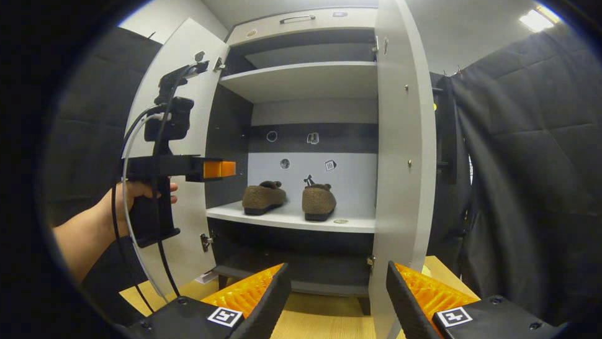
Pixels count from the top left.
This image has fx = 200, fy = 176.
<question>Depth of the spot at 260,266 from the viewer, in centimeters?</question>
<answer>About 51.3 cm.</answer>
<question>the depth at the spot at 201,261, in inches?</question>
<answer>The spot at 201,261 sits about 16.8 in away.</answer>
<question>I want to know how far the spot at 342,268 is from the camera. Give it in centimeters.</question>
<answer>Maybe 49.2 cm.</answer>
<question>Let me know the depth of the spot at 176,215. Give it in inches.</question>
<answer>15.1 in from the camera.</answer>
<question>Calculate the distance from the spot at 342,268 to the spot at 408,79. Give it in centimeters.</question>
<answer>53.8 cm</answer>
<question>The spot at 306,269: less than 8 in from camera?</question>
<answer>No</answer>
